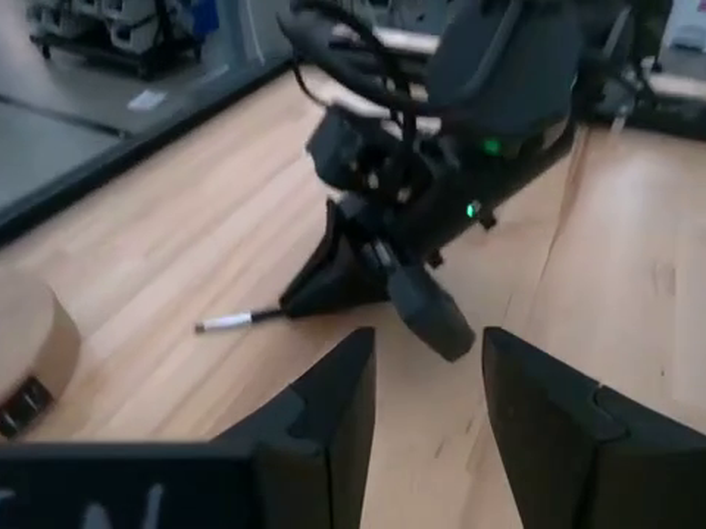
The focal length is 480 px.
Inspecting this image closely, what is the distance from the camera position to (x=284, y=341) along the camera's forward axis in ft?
1.00

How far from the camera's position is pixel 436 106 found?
209 millimetres

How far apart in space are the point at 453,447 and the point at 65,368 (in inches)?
8.93

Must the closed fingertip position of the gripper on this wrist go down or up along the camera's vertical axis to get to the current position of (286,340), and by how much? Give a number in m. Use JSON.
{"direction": "down", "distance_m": 0.028}

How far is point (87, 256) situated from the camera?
37.3 centimetres

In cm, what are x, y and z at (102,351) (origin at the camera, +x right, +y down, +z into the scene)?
(-15.4, 5.4, 30.5)

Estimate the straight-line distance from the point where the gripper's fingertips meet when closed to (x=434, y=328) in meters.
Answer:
0.14

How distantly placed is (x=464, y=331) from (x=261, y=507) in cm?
23.5

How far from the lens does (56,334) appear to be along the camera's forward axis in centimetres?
28.4

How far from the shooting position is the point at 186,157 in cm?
47.8

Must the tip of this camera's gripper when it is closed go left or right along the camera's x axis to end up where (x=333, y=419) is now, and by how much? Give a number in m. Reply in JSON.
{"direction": "left", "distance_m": 0.021}

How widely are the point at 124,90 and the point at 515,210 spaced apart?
2797 mm

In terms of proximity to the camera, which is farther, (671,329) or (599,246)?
(599,246)

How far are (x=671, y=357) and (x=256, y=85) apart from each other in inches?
20.52

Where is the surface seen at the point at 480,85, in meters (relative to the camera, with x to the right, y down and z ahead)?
(0.055, -0.077, 0.203)

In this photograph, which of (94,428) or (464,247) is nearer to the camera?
(94,428)

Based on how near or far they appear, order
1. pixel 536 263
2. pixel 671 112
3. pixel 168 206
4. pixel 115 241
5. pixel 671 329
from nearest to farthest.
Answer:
pixel 671 329 → pixel 536 263 → pixel 115 241 → pixel 168 206 → pixel 671 112

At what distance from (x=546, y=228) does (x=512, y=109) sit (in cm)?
20.0

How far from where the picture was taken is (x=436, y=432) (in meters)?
0.25

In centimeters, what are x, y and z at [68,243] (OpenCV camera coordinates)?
(-22.1, -1.7, 38.6)

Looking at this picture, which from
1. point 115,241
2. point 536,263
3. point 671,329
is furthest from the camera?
point 115,241

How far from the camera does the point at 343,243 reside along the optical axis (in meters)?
0.30

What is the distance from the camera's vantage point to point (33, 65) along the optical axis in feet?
9.69

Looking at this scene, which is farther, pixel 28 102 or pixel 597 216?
pixel 28 102

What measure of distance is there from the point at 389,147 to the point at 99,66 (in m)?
3.26

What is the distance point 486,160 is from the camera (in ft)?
0.77

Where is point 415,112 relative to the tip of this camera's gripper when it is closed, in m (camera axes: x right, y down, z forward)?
(0.011, -0.089, 0.107)
